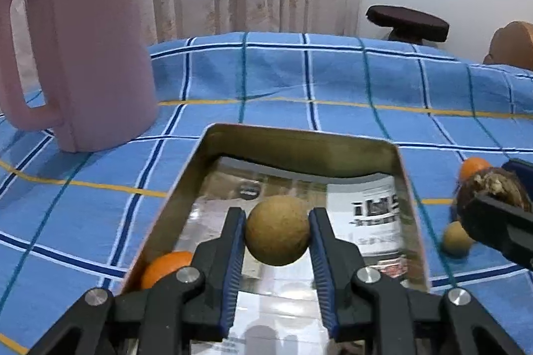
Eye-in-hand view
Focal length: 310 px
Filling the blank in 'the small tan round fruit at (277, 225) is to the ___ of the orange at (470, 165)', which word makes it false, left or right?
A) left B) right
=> B
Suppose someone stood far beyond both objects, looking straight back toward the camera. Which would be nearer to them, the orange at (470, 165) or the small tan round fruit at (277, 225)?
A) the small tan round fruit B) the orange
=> B
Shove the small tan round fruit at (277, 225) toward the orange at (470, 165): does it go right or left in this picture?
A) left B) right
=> B
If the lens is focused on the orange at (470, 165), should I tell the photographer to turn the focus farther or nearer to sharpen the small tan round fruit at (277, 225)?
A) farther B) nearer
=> B
